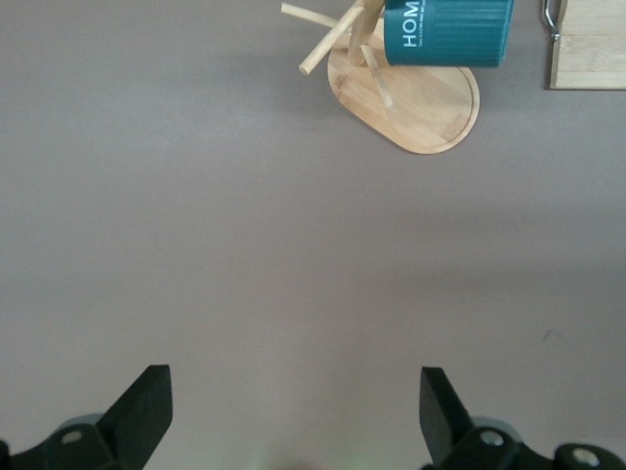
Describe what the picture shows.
A teal mug with white lettering hangs on a wooden peg stand near the top of a plain grey surface, with part of a wooden board at the top right and two black gripper fingers at the bottom.

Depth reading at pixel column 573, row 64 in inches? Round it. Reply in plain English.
22 inches from the camera.

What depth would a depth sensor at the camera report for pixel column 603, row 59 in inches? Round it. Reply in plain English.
About 21 inches.

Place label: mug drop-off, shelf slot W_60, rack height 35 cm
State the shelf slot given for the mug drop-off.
Shelf slot W_60

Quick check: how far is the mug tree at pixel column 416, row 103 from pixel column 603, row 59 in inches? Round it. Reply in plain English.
Somewhere around 10 inches.

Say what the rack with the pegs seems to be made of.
It seems to be made of light-coloured wood.

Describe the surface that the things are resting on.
They are on a plain, smooth grey surface.

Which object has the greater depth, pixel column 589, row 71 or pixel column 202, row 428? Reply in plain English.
Probably pixel column 202, row 428.

